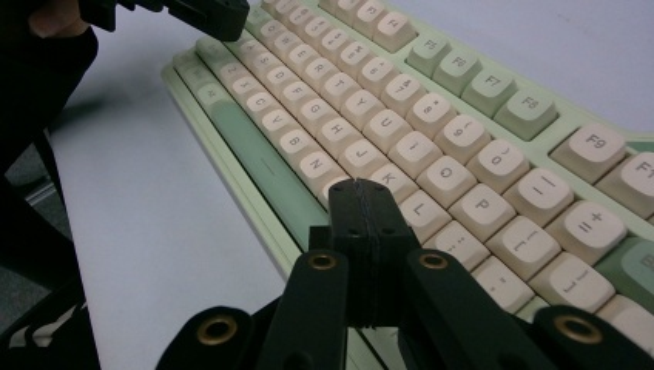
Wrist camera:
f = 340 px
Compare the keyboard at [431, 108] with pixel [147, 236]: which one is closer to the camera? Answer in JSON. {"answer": "keyboard at [431, 108]"}
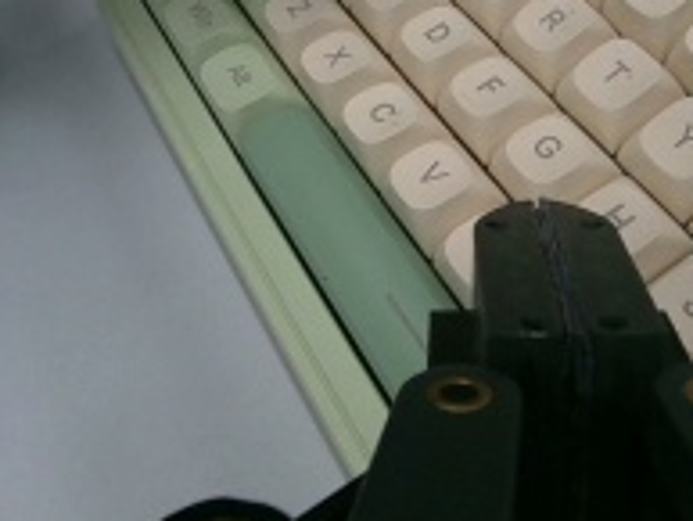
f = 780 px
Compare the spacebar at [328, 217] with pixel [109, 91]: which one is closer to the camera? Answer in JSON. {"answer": "spacebar at [328, 217]"}
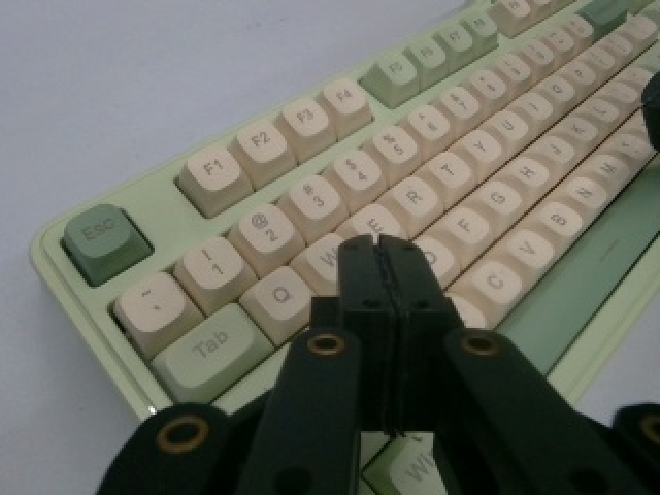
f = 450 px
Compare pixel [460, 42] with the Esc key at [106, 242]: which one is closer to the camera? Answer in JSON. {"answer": "Esc key at [106, 242]"}
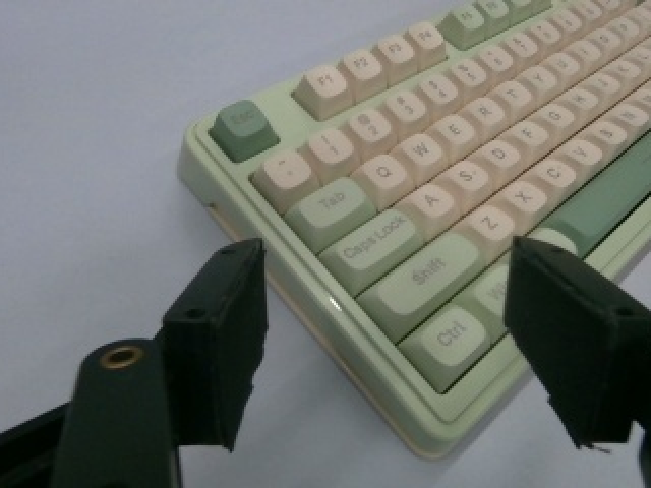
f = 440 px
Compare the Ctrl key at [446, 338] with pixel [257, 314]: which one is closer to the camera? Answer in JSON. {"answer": "pixel [257, 314]"}
